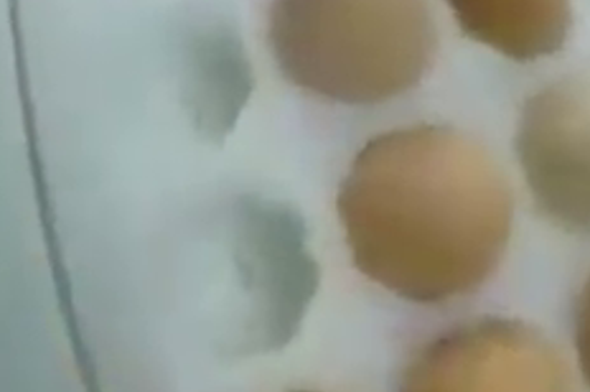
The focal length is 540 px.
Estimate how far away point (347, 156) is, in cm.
13.2
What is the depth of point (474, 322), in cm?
12.6
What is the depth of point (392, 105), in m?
0.13
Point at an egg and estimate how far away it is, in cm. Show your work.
Location: (428, 207)
Edge pixels: (405, 130), (451, 294)
Span in the image = sqrt((451 - 405)^2 + (294 - 130)^2) = 170 px
Physical span: about 4.1 cm
Distance = focal length * physical span / span in the image = 540 * 4.1 / 170 = 13.0 cm
